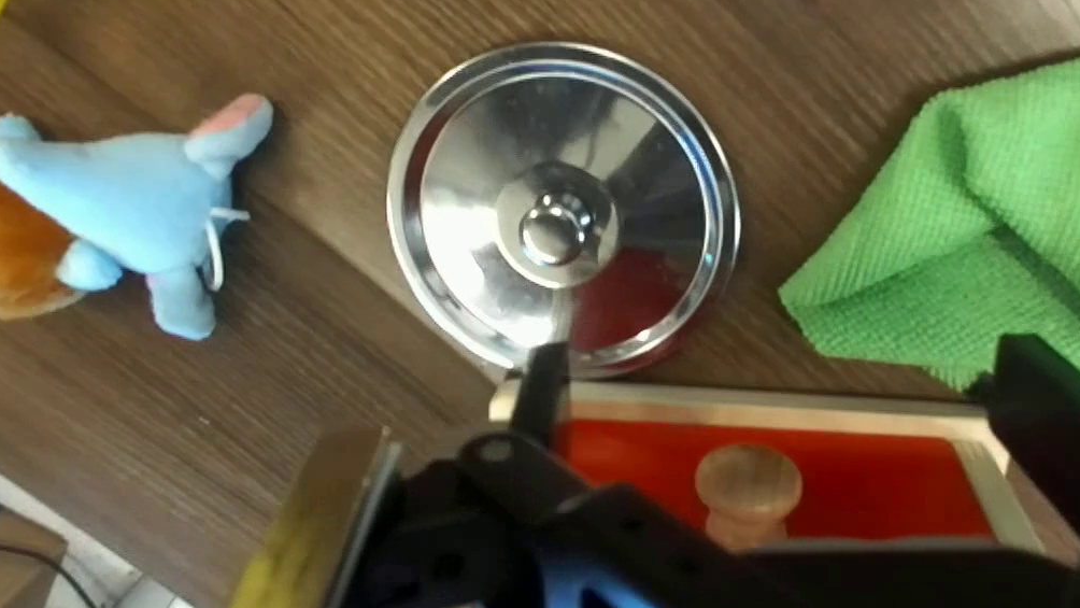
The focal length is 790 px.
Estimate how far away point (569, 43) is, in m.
0.203
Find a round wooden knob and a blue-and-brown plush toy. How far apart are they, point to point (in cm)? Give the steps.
Round wooden knob: pixel (749, 483), depth ≈ 17.6 cm
Blue-and-brown plush toy: pixel (126, 207), depth ≈ 20.0 cm
Offset in the image plane ≈ 16.7 cm
Depth offset = 20.0 - 17.6 = 2.4 cm
Straight-line distance = √(offset in the image plane² + depth offset²) = √(16.7² + 2.4²) = 16.9 cm
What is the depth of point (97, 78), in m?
0.225
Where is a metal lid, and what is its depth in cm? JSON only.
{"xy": [560, 207], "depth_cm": 21.8}
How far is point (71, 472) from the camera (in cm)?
28.5
